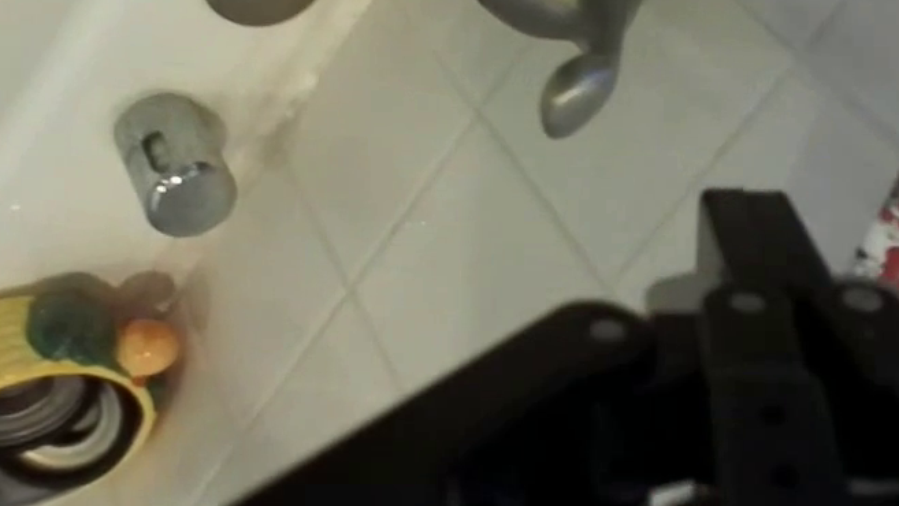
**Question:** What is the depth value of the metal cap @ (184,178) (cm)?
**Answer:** Depth: 46 centimeters.

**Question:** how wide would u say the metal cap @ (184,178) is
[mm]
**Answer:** 46 millimeters or so.

